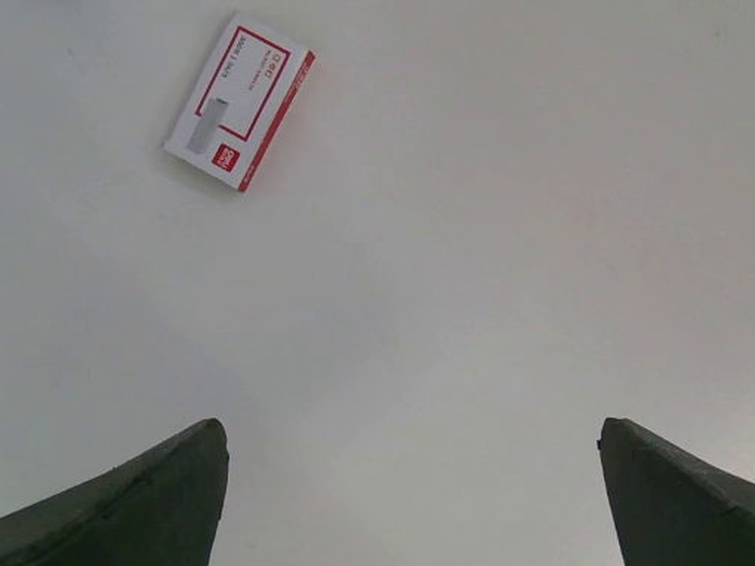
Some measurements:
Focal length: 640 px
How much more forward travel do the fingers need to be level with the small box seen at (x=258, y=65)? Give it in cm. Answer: 19 cm
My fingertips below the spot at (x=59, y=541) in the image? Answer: no
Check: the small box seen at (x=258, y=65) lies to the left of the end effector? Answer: yes
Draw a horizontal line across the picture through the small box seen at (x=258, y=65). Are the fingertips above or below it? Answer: below
